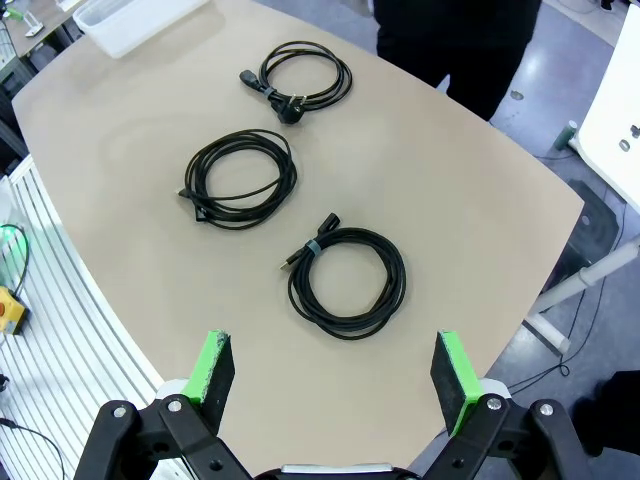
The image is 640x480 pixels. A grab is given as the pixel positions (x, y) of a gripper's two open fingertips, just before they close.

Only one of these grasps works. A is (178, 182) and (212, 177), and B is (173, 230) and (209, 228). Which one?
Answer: A

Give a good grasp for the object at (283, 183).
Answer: [[245, 189], [282, 221]]

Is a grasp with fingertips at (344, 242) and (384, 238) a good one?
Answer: No

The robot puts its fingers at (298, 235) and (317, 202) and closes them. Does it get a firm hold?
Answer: No

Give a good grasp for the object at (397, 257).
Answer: [[282, 278], [320, 279]]

